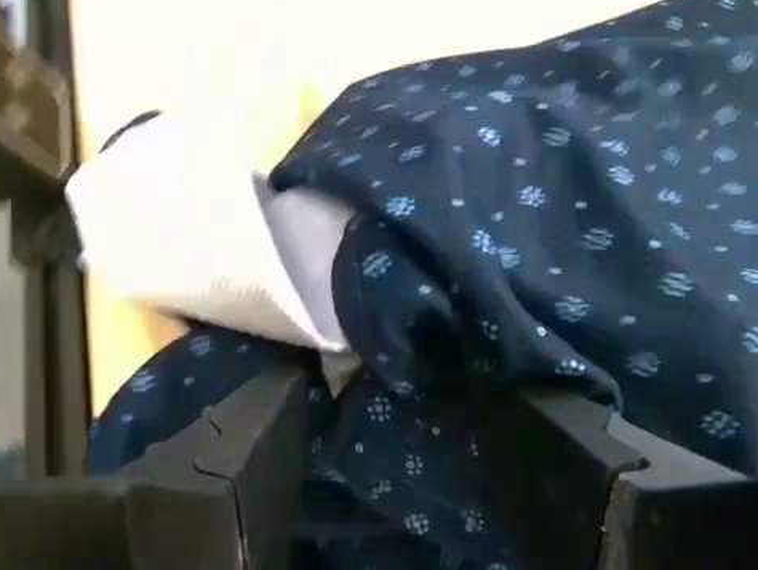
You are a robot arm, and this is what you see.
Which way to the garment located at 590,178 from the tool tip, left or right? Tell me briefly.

right

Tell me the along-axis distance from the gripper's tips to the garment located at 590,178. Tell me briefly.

About 9 mm along the axis.

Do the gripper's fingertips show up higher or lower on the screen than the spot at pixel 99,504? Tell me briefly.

The gripper's fingertips are higher in the image.

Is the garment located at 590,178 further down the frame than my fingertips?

No.

